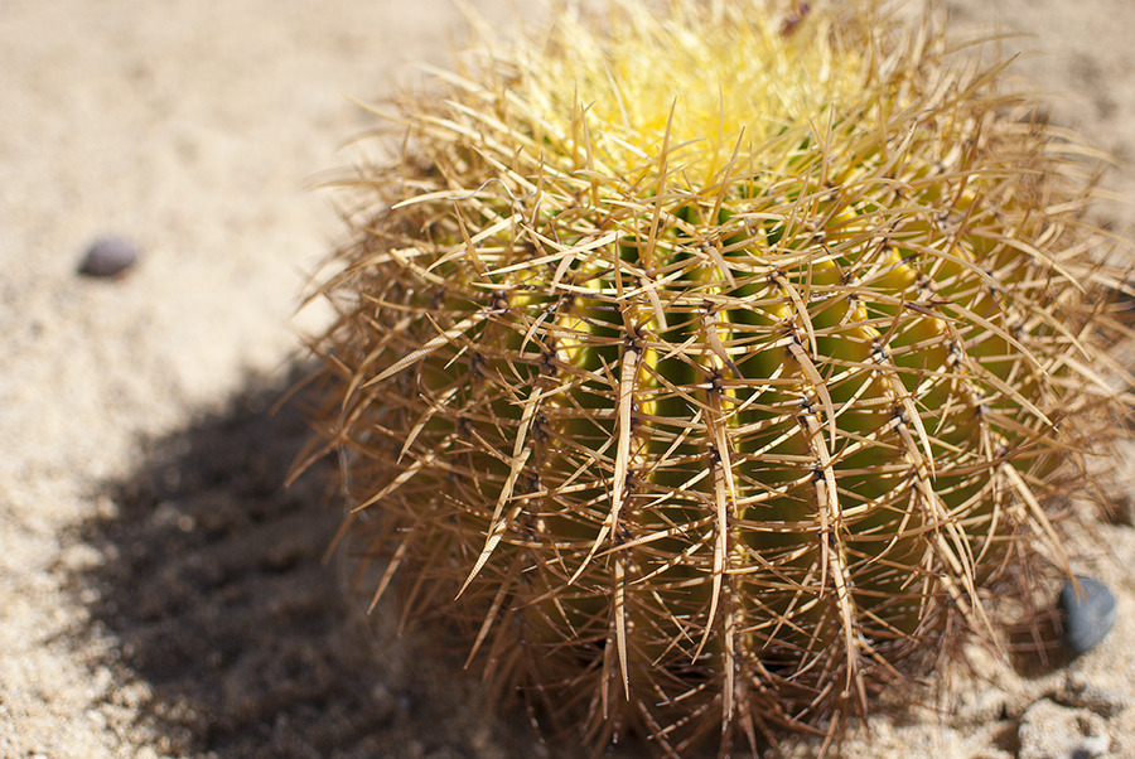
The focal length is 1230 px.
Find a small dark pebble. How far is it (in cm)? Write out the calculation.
Location: (1086, 614)
Opposite edges: (1083, 652), (1090, 578)
Apparent size = sqrt((1090 - 1083)^2 + (652 - 578)^2) = 74 px
Physical size: about 2.1 cm
Depth = focal length * physical size / apparent size = 1230 * 2.1 / 74 = 34.9 cm
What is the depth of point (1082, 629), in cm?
34.3
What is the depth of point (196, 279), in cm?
49.7
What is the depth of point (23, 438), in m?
0.42
